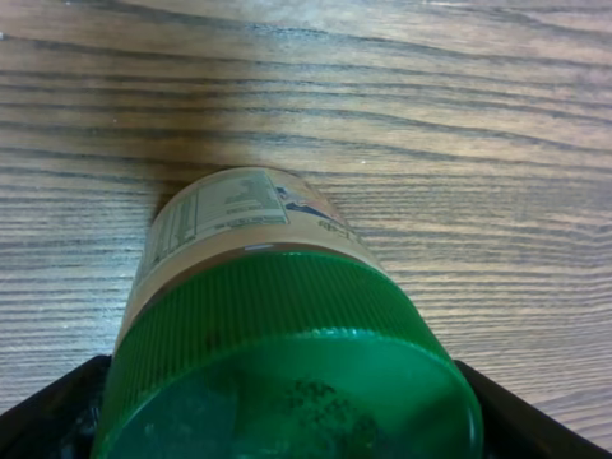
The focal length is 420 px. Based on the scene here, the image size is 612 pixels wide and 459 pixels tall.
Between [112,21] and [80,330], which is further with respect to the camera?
[80,330]

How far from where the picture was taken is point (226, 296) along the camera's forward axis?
67 millimetres

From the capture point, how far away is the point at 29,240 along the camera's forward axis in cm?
12.3

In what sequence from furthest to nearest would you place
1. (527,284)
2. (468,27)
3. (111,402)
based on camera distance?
(527,284), (468,27), (111,402)

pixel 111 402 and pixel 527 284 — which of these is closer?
pixel 111 402

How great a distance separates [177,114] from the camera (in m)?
0.118

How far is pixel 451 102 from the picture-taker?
13.6 centimetres

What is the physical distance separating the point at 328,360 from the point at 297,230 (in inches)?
1.26

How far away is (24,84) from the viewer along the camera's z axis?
0.349ft

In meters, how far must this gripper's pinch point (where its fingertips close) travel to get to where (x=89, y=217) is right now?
0.078

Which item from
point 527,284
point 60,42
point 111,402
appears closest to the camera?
point 111,402

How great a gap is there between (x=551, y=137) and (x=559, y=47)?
2.9 cm

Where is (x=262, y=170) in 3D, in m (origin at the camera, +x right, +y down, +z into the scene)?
(-0.014, -0.018, 0.127)

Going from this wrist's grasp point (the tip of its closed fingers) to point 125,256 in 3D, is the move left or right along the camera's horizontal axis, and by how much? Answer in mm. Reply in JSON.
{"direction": "left", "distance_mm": 53}

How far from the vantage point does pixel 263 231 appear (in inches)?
3.31

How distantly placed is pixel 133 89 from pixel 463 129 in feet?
0.345

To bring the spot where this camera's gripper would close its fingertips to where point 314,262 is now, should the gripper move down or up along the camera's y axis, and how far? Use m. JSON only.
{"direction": "up", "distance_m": 0.029}

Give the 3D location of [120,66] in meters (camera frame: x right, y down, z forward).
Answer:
(-0.051, -0.045, 0.110)

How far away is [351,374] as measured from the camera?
64mm

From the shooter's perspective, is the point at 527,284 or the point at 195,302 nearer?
the point at 195,302

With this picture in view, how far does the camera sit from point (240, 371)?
0.059 m

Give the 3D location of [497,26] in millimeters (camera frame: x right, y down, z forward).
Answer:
(59, -63, 130)

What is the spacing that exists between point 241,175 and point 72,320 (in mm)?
79

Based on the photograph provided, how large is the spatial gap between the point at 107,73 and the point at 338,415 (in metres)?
0.104

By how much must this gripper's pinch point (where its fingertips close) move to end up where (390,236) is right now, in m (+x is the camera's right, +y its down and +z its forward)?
(0.036, -0.032, 0.057)

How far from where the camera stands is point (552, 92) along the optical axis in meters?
0.143
